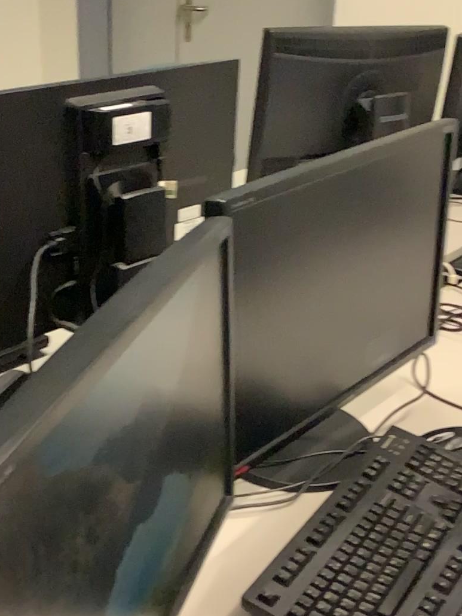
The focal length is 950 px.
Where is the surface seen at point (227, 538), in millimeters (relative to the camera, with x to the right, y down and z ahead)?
(-5, 287, 1181)

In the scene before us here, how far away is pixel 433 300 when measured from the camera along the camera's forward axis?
159cm

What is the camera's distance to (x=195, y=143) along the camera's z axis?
1.57 meters

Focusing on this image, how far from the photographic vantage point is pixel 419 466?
4.34ft

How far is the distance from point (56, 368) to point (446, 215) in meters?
2.05

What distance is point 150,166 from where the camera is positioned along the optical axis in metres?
1.47

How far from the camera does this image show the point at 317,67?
7.10 ft

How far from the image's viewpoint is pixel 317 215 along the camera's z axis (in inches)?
47.6

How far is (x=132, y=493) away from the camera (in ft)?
2.71

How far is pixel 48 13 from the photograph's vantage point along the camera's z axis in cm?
453

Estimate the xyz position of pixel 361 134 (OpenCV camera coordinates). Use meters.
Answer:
(0.32, -0.42, 2.36)

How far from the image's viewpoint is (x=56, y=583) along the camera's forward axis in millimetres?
685

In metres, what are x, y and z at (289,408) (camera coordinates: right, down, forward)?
(0.08, 0.13, 1.25)
